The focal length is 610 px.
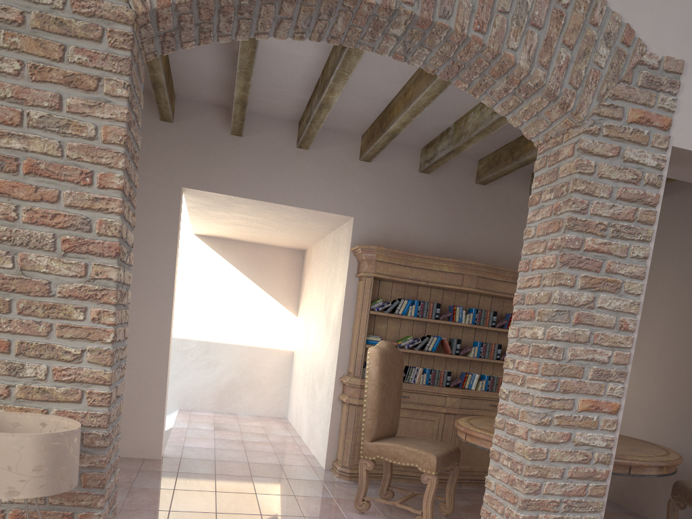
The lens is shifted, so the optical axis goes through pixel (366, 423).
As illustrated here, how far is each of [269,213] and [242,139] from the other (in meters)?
0.77

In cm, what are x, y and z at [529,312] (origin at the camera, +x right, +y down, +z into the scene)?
(76, -52, 287)

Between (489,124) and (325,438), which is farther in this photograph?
(325,438)

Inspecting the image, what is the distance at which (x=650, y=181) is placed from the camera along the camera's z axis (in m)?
2.67

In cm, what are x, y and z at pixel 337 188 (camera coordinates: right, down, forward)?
(-25, -198, 519)

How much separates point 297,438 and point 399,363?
9.09ft

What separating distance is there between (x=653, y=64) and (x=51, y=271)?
256 centimetres

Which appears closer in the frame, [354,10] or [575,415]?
[354,10]

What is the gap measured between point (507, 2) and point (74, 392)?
7.34 ft

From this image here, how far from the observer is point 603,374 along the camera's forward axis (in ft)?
9.11

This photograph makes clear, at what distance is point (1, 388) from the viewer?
2193 mm

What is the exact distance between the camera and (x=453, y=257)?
5537 mm

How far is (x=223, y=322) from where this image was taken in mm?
7962

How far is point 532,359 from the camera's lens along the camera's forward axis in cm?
282

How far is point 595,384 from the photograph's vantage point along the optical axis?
2.78 meters

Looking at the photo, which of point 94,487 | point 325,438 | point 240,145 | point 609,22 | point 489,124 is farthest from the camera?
point 325,438

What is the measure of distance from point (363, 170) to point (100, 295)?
3.56 meters

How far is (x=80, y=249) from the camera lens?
7.15 ft

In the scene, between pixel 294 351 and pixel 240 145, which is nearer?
pixel 240 145

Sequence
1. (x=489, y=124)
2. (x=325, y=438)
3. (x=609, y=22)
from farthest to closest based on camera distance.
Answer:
1. (x=325, y=438)
2. (x=489, y=124)
3. (x=609, y=22)

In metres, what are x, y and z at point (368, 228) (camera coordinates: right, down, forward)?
(0.02, -1.69, 5.31)

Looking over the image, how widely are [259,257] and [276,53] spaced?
13.9ft

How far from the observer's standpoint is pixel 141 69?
7.75ft
